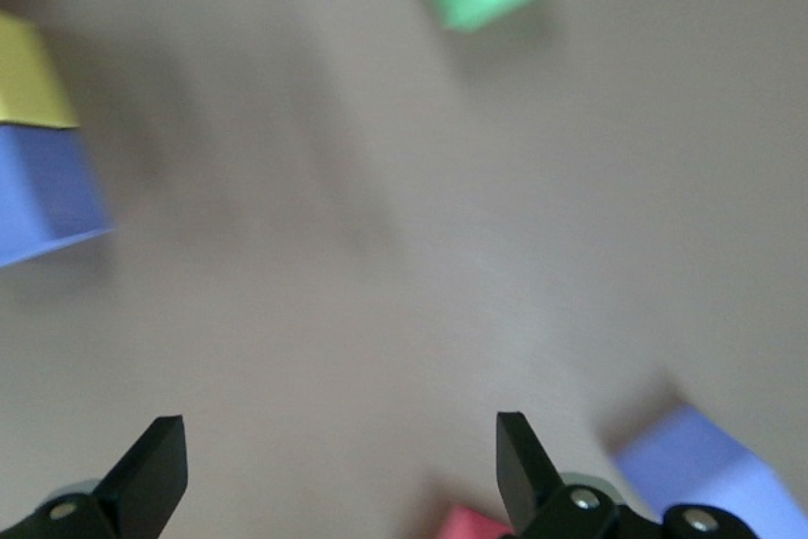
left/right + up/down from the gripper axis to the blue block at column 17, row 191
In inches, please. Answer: left 5.9 in and up 2.7 in
